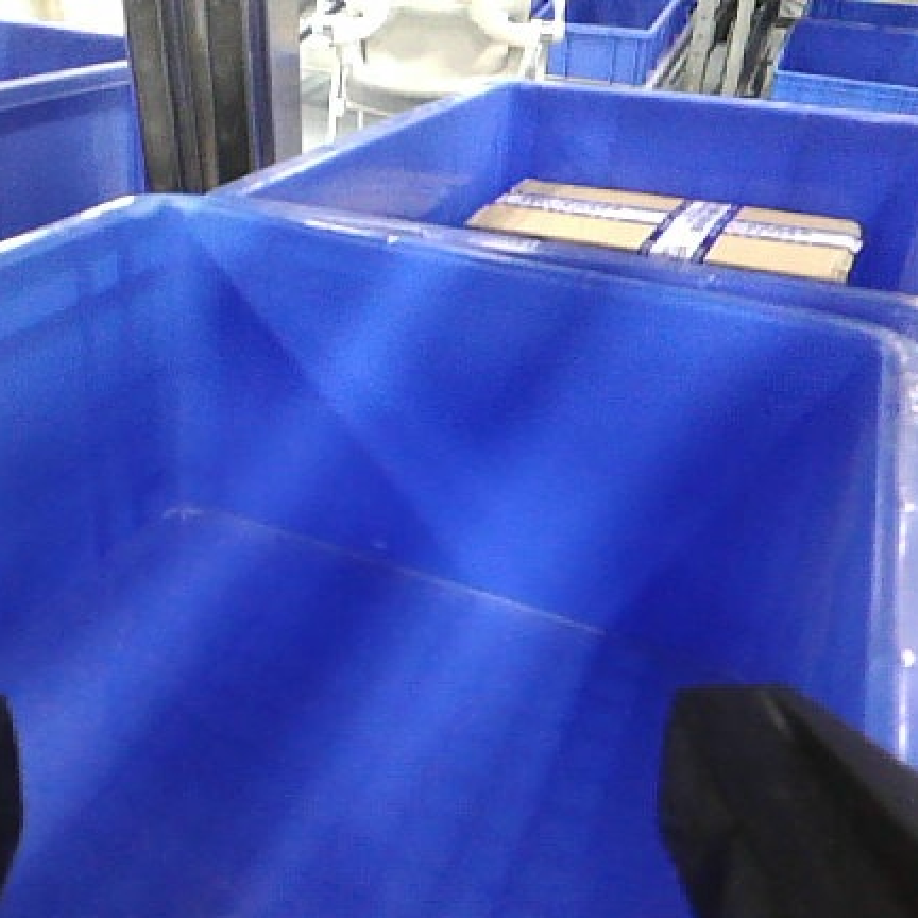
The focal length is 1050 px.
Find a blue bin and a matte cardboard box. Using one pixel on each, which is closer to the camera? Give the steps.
Blue bin: pixel (338, 547), depth ≈ 50.9 cm
Matte cardboard box: pixel (630, 222), depth ≈ 76.5 cm
Compare the depths: 50.9 < 76.5
Closer: blue bin
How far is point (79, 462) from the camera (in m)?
0.449
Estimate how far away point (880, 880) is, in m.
0.085
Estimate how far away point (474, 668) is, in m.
0.437
